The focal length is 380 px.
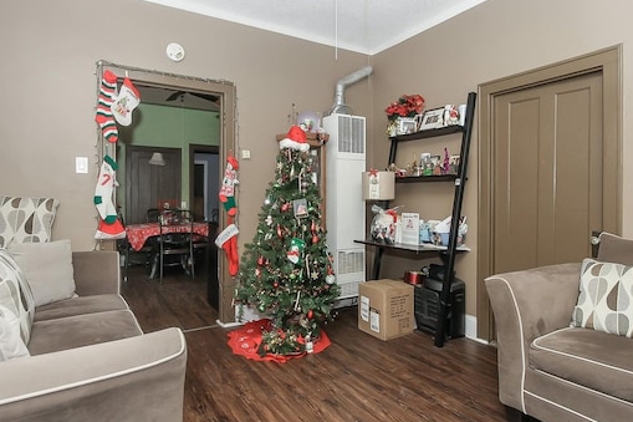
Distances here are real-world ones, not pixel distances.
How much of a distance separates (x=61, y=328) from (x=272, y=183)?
5.98ft

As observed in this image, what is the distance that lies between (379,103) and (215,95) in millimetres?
1811

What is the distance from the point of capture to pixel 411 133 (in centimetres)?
364

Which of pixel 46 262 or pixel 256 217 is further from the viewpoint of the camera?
pixel 256 217

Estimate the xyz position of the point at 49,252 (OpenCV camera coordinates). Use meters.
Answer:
(-1.67, 0.25, 2.33)

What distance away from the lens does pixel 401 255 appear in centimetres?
399

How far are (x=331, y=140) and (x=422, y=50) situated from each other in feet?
4.01

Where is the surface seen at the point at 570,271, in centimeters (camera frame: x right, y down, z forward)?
(141, 34, 222)

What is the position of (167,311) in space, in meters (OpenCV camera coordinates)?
(-1.55, 1.04, 3.94)

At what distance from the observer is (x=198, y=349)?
3022 millimetres

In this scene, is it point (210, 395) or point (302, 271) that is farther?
point (302, 271)

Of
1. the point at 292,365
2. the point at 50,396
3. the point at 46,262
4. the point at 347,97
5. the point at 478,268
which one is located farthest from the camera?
the point at 347,97

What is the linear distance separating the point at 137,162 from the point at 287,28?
401 centimetres

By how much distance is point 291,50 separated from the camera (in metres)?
3.88

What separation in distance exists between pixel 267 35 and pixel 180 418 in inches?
138

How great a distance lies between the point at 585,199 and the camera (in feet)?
8.97

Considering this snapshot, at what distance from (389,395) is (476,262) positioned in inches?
58.5

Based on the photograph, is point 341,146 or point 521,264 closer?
point 521,264

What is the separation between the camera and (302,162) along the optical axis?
126 inches

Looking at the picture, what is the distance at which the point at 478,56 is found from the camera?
10.7ft

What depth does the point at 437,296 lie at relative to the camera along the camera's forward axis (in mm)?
3264

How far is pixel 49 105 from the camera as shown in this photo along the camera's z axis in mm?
2778

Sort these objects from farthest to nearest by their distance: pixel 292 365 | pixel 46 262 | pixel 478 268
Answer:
pixel 478 268 > pixel 292 365 > pixel 46 262
